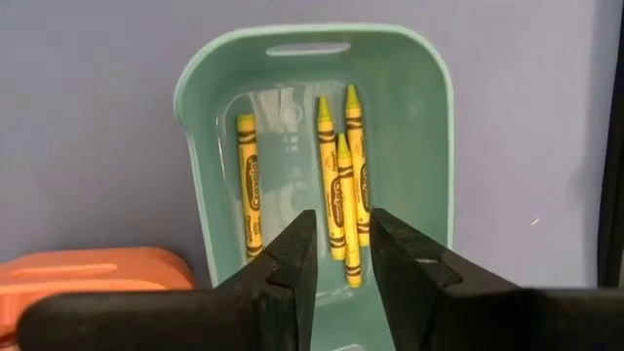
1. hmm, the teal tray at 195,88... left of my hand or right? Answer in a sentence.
Measured against the claw, the teal tray at 195,88 lies left.
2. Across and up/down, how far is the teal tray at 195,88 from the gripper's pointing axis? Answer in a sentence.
The alignment correction needed for the teal tray at 195,88 in the gripper frame is 0.050 m left and 0.046 m up.
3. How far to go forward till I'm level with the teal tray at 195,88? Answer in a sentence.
The along-axis distance from the fingertips to the teal tray at 195,88 works out to 0.016 m.
